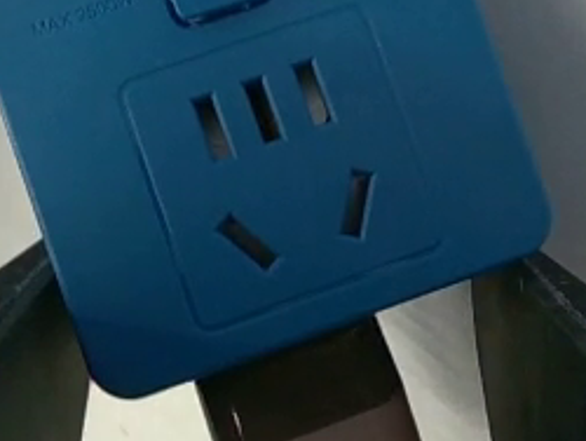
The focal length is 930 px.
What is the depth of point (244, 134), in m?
0.107
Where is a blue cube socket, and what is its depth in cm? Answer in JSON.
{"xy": [266, 132], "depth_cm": 10.9}
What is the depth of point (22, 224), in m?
0.292
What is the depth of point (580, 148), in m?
0.147
